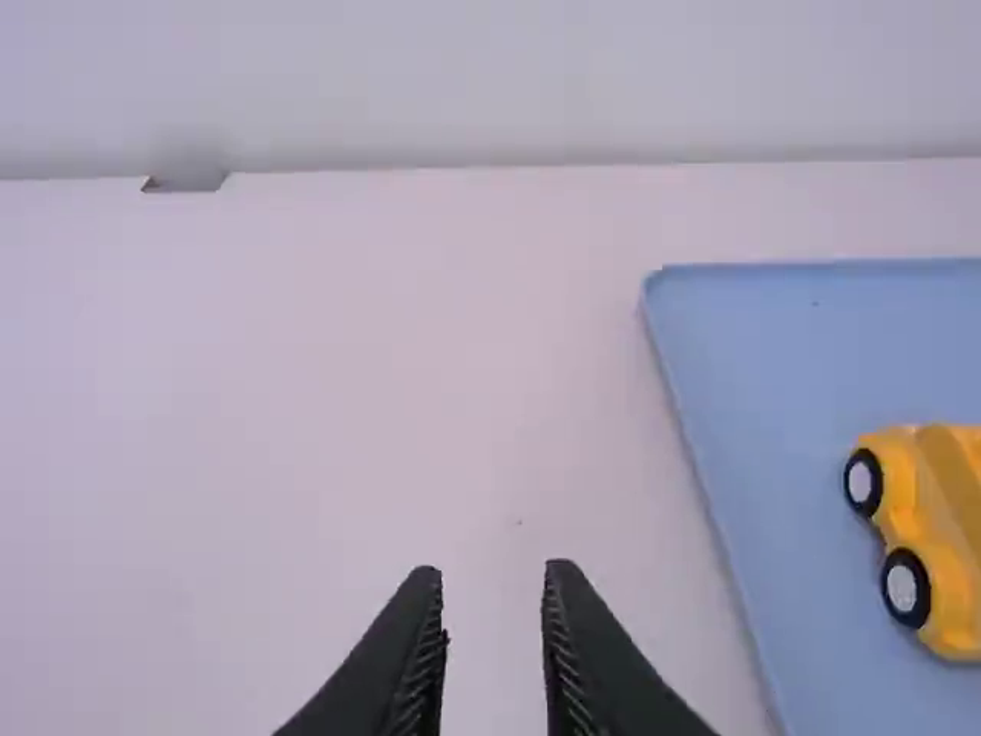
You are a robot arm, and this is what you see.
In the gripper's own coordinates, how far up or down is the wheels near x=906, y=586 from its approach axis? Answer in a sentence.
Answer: It's 9.7 centimetres down in the gripper's frame.
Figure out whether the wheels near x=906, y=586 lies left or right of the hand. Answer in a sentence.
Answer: That's right.
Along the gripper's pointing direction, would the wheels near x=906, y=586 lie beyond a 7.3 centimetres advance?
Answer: Yes.
